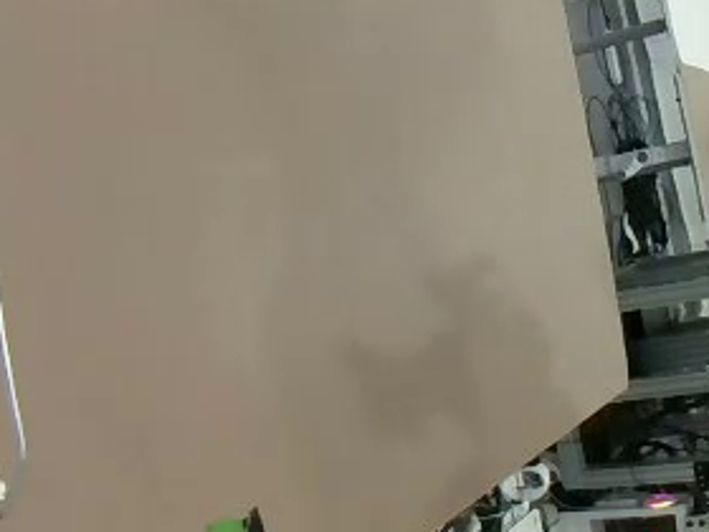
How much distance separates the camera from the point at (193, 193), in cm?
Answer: 55.5 centimetres.
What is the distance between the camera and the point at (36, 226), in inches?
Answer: 17.9 inches.
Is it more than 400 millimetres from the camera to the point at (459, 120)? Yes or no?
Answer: Yes.
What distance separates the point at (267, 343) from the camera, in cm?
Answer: 58.9 centimetres.
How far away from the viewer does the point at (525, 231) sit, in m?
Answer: 0.940 metres.
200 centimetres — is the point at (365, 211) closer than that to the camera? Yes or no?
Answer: Yes.
